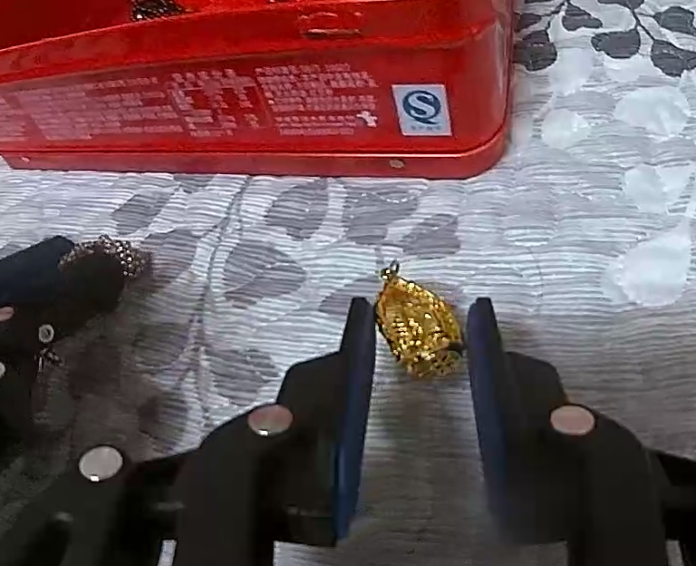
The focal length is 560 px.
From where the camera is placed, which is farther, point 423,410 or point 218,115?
point 218,115

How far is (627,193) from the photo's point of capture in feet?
0.503

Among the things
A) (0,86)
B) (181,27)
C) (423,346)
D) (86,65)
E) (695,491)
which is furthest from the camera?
(0,86)

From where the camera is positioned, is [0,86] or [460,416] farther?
[0,86]

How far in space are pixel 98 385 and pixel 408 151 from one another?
0.409 feet

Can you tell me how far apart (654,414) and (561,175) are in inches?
3.17

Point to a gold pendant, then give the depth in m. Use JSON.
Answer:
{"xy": [415, 331], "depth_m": 0.121}

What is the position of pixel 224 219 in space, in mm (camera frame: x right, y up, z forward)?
(-43, 21, 189)

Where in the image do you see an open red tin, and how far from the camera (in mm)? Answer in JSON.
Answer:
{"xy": [202, 41], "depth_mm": 146}

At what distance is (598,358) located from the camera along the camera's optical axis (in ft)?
0.434

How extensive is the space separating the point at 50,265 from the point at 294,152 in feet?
0.287

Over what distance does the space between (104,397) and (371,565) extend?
95 millimetres

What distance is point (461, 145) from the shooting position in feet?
0.525

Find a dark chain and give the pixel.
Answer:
(152,4)

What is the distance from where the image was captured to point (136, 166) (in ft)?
0.690

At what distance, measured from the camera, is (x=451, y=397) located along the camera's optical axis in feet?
0.454

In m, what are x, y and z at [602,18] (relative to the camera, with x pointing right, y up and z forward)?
(0.106, 0.109, 0.197)

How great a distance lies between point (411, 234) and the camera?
16.7cm

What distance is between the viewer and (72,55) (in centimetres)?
16.2

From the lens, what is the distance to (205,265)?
0.181 m
